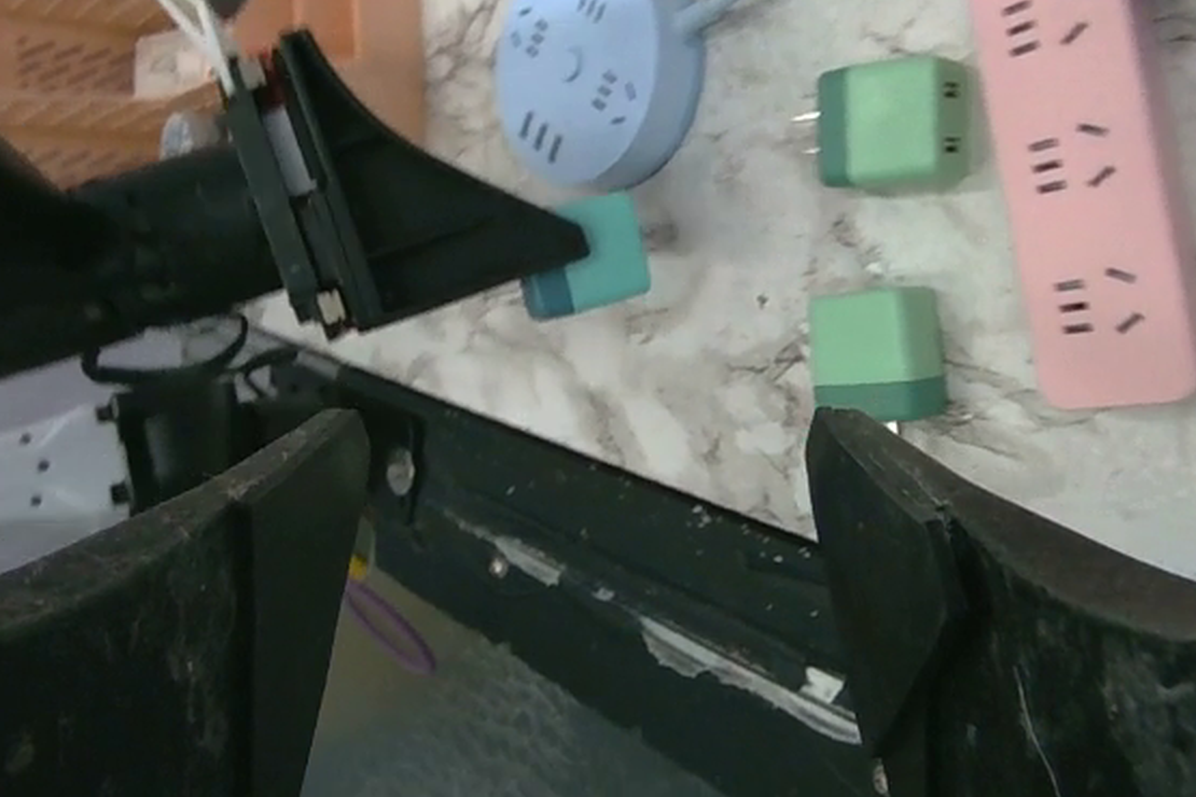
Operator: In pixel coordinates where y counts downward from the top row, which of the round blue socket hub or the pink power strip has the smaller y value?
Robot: the round blue socket hub
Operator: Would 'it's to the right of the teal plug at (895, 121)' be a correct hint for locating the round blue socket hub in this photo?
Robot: no
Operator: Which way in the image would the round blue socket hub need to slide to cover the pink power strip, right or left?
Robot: right
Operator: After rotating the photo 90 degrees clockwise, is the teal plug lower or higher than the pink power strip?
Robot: higher
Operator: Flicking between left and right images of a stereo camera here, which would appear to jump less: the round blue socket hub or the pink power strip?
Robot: the round blue socket hub
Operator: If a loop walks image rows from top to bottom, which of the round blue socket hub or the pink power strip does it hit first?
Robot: the round blue socket hub
